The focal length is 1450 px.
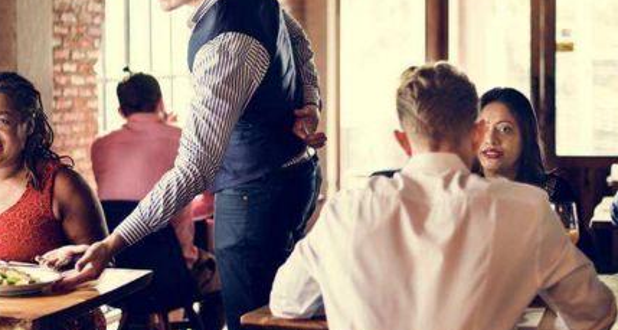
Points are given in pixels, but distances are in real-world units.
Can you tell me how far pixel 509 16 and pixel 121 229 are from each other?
294 inches

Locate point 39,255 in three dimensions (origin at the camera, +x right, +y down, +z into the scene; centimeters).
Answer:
(-83, 28, 447)

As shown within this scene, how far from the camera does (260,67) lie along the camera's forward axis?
413 centimetres

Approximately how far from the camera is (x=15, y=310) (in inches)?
146

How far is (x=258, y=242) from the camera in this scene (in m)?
4.15

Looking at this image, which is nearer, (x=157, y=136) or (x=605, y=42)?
(x=157, y=136)

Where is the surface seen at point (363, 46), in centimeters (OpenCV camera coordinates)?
(43, -93, 1144)

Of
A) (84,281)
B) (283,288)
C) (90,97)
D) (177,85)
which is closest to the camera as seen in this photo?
(283,288)

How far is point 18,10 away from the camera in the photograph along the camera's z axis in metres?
6.89

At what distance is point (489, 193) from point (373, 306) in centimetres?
31

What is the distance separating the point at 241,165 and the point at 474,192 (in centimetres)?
142

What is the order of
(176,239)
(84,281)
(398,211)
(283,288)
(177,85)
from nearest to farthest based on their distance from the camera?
1. (398,211)
2. (283,288)
3. (84,281)
4. (176,239)
5. (177,85)

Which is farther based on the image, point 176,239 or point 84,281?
point 176,239

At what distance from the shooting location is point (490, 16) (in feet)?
36.9

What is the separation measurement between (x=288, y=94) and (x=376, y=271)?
58.8 inches

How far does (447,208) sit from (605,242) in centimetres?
788

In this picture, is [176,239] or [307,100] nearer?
[307,100]

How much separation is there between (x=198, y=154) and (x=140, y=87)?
2.89 meters

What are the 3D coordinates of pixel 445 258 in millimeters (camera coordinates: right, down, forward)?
(261, 179, 2790)

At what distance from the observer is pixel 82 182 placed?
460 cm

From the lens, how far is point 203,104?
4045mm

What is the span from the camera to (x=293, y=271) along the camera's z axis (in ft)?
10.7

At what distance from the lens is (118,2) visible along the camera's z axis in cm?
854
